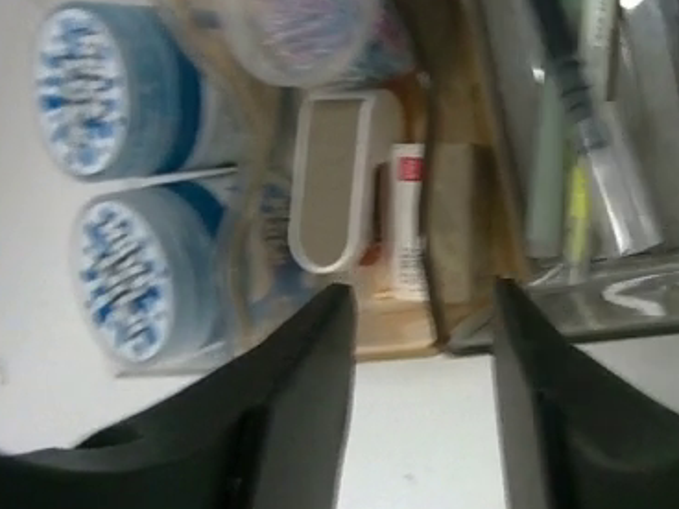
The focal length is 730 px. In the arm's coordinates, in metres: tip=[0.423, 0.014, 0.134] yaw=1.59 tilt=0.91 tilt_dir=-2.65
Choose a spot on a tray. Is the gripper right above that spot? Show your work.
Tray: pixel (678, 32)
Spot straight below the gripper: (602, 230)
Error right in the image ≈ 0.024 m
Error up in the image ≈ 0.063 m
Image right, in the arm's axes = (cos(yaw), sin(yaw)) = (cos(1.59), sin(1.59)) = (-0.019, 1.000)
Image up, in the arm's axes = (-sin(yaw), cos(yaw)) = (-1.000, -0.019)
Move = error right * image right + error up * image up = 0.024 * (-0.019, 1.000) + 0.063 * (-1.000, -0.019) = (-0.063, 0.023) m
Goal = tip + move = (0.423, 0.014) + (-0.063, 0.023) = (0.360, 0.037) m
Distance to move = sqrt((-0.063)^2 + 0.023^2) = 0.067 m
Lined up (within 0.02 m)? 0.067 >= 0.02, so no
